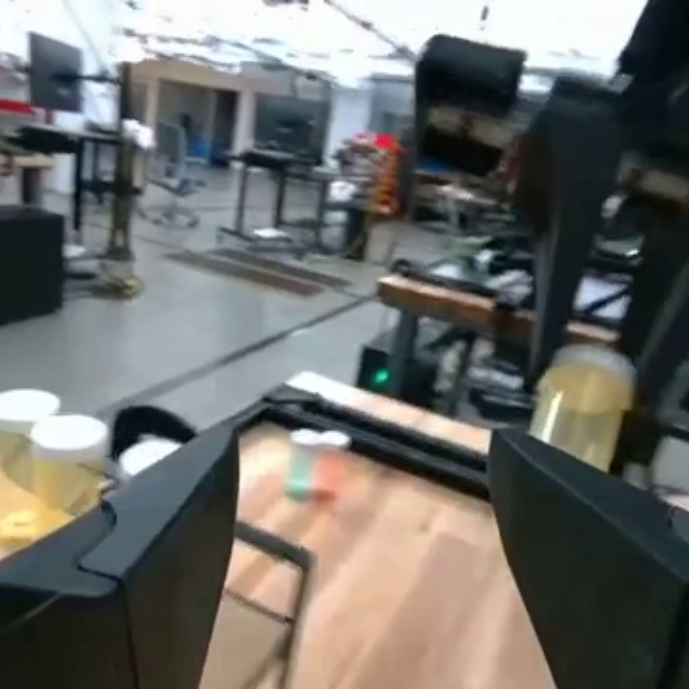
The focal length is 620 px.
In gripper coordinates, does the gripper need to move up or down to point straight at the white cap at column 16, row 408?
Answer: down
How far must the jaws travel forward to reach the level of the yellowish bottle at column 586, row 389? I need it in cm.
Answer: approximately 6.7 cm
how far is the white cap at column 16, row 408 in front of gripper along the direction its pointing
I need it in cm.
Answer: approximately 12.6 cm
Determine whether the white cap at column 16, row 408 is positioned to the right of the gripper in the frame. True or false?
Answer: false
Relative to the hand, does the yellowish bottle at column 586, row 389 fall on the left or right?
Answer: right
